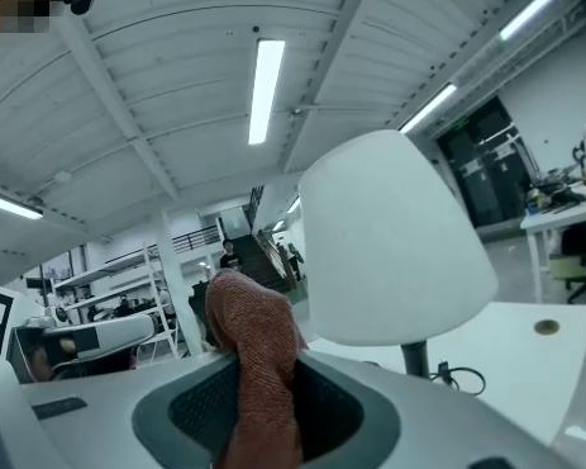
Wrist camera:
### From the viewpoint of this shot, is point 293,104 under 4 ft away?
No.

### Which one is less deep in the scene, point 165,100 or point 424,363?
Point 424,363.

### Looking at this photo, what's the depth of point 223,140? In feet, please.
7.9 ft.

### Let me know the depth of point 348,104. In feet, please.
8.3 ft.

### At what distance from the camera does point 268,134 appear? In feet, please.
8.8 ft.

